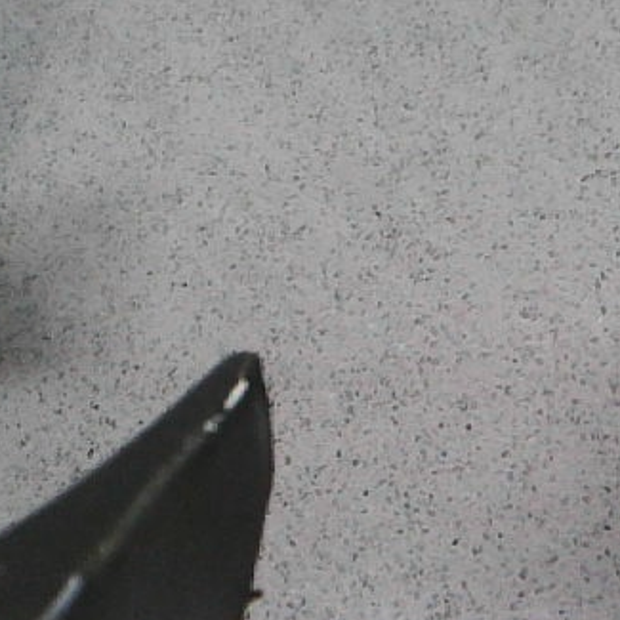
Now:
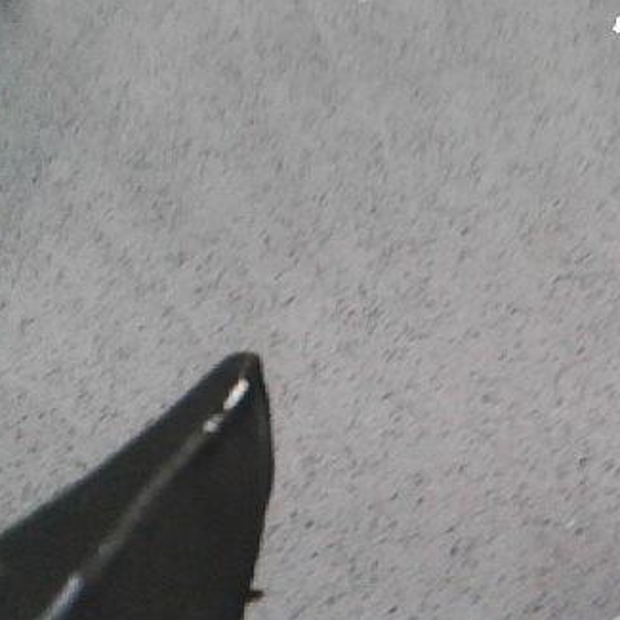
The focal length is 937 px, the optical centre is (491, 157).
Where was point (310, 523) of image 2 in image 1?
[356, 461]
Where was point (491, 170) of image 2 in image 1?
[500, 64]
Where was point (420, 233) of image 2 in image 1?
[432, 142]
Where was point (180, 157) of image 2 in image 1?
[162, 85]
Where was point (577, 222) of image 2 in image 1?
[601, 111]
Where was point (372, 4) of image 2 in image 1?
out of view
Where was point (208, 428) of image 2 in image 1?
on the gripper
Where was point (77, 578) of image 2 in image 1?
on the gripper
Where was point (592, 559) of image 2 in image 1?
out of view
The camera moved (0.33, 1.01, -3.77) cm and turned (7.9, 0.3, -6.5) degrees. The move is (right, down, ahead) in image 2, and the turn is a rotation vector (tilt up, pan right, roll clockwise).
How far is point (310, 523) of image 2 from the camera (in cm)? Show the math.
Same point in image 1: (356, 461)
Lens distortion: small
Corrected for the turn = (356, 461) rotated by (-7.9, -0.3, 6.5) degrees = (300, 593)
Shift in y = 593 − 523 = 70 px
Pixels from centre = 593 − 157 = 436 px
Depth = (focal length × move down − pixels from centre × move ahead) ÷ shift = (937 × 1.01 − 436 × (-3.77)) ÷ 70 = (946.37 − (-1643.72)) ÷ 70 = 2590.09 ÷ 70 = 37.0 cm
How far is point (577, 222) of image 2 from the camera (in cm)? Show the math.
Same point in image 1: (601, 111)
Lens distortion: small
Corrected for the turn = (601, 111) rotated by (-7.9, -0.3, 6.5) degrees = (594, 253)
Shift in y = 253 − 222 = 31 px
Pixels from centre = 253 − 157 = 96 px
Depth = (focal length × move down − pixels from centre × move ahead) ÷ shift = (937 × 1.01 − 96 × (-3.77)) ÷ 31 = (946.37 − (-361.92)) ÷ 31 = 1308.29 ÷ 31 = 42.2 cm
